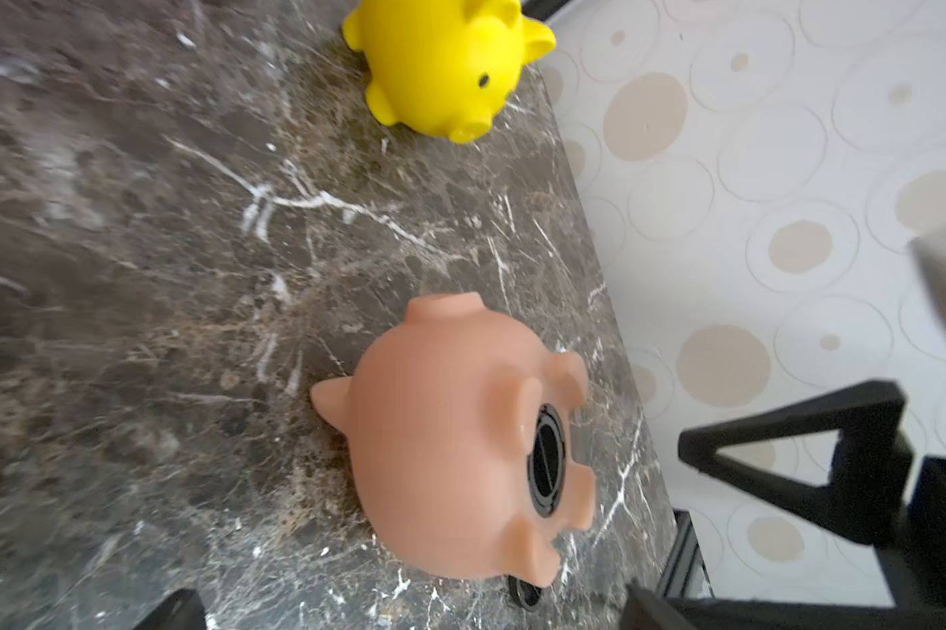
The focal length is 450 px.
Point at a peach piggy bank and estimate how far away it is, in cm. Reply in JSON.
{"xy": [458, 400], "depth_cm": 16.4}
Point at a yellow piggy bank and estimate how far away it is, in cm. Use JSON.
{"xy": [445, 35], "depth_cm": 26.8}
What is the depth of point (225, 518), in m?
0.182
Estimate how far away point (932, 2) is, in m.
0.459
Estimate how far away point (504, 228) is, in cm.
43.3
